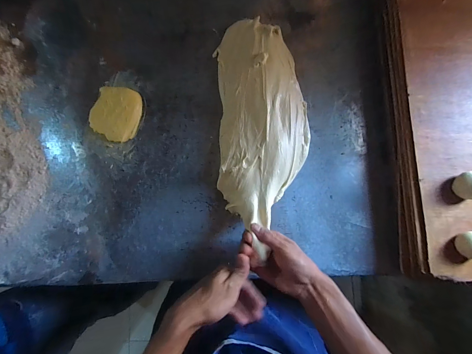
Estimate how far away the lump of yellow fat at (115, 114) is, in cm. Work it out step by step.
Edges: (114, 86), (114, 142)
Physical size ≈ 11.4 cm
Apparent size = 142 - 86 = 56 px
Focal length ≈ 240 px
Depth = focal length × physical size / apparent size = 240 × 11.4 / 56 = 48.9 cm
